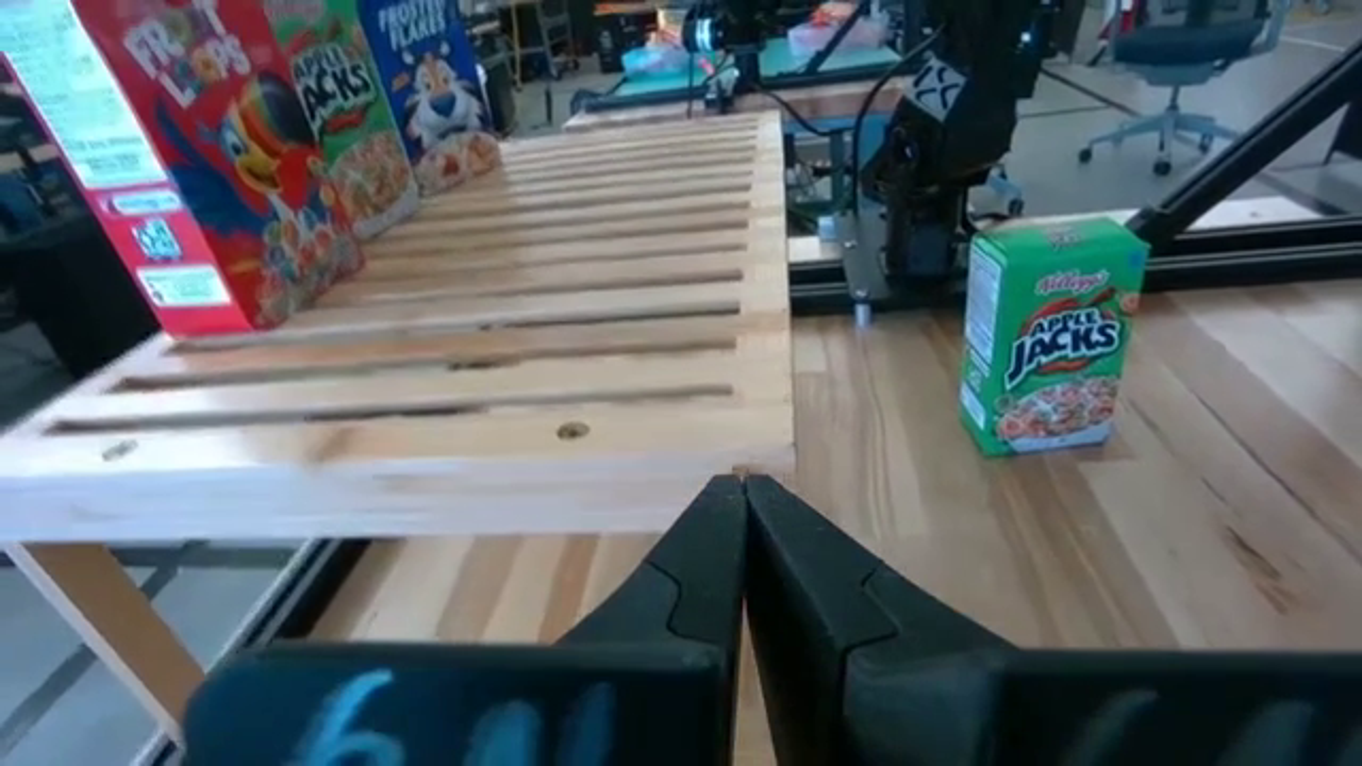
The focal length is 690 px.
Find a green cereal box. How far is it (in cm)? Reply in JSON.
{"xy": [1056, 275], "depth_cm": 34.4}
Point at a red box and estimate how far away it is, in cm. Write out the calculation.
Pixel: (216, 205)
Edge pixels: (85, 192), (291, 81)
Span in the image = sqrt((291 - 85)^2 + (192 - 81)^2) = 234 px
Real span: about 8.5 cm
Depth = focal length * real span / span in the image = 690 * 8.5 / 234 = 25.1 cm
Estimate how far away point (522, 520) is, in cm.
18.3
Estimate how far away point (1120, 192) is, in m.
2.947
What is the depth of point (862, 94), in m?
1.458
